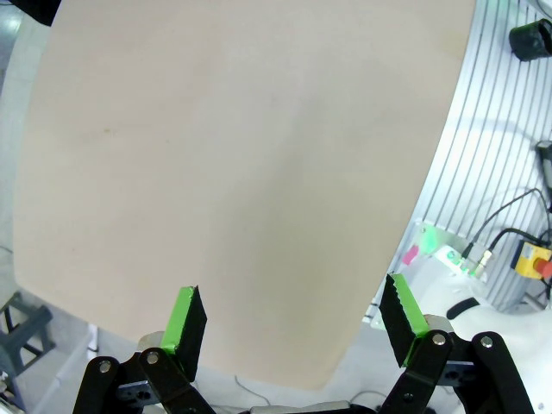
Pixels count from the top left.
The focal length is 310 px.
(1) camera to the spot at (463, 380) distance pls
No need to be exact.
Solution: About 0.08m from the camera.
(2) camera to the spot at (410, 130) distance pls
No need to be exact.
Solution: About 0.38m from the camera.
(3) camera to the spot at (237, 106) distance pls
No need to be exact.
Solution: About 0.37m from the camera.
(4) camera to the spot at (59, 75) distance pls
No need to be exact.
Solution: About 0.35m from the camera.
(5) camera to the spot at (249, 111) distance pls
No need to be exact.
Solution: About 0.38m from the camera.
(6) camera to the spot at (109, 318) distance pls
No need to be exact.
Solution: About 0.45m from the camera.
